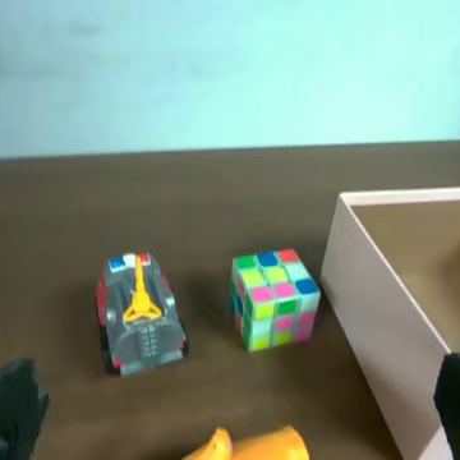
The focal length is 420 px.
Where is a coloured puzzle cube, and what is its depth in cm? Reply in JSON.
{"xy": [275, 291], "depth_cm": 31.8}
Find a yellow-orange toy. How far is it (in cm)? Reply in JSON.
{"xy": [284, 441], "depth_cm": 22.1}
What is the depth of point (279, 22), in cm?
56.7
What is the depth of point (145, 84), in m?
0.577
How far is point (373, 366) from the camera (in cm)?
30.8
